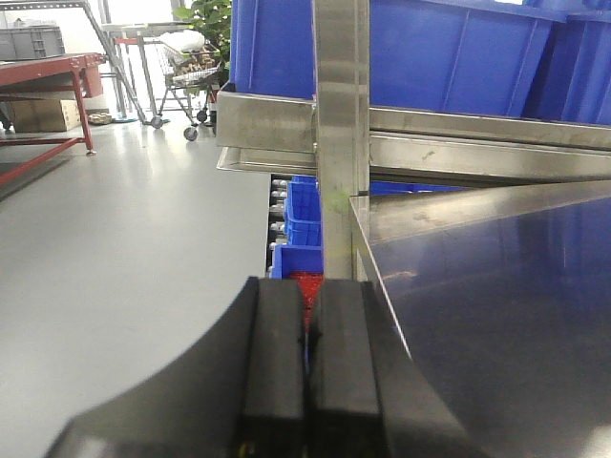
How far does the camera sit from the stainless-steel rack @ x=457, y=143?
59.8 cm.

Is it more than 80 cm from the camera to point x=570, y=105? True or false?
False.

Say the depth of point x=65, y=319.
157.6 cm.

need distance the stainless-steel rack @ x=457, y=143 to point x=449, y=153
1.6 cm.

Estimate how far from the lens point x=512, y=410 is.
25.8 cm.

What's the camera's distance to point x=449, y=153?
60.4 cm.

